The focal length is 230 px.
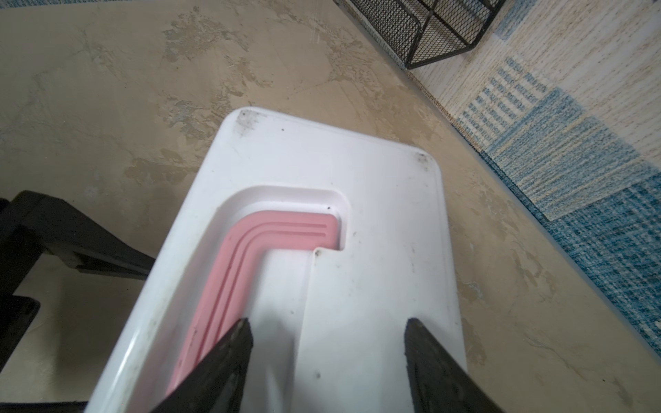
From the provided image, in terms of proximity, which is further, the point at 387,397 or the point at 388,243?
the point at 388,243

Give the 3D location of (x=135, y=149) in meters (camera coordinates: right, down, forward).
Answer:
(-0.211, -0.057, 0.256)

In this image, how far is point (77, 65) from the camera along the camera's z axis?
11.54 inches

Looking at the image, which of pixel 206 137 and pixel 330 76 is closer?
pixel 206 137

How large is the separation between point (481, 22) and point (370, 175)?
324mm

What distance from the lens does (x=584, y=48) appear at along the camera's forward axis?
257mm

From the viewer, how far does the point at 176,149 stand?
26.6cm

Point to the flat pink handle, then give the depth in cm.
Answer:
(250, 250), 11.3 cm

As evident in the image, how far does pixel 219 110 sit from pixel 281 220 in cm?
24.8

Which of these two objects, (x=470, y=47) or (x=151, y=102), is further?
(x=470, y=47)

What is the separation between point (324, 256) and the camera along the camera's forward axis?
0.362 ft

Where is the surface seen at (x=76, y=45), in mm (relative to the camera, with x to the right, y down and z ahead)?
(-331, -197, 308)

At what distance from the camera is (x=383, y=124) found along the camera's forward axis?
13.72 inches

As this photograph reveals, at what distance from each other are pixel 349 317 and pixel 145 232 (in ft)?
0.72

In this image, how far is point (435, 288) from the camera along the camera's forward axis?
112 millimetres

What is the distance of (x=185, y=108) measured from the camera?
29.4 centimetres

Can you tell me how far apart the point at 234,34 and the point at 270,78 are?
0.11m

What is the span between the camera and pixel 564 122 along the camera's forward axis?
0.29 m
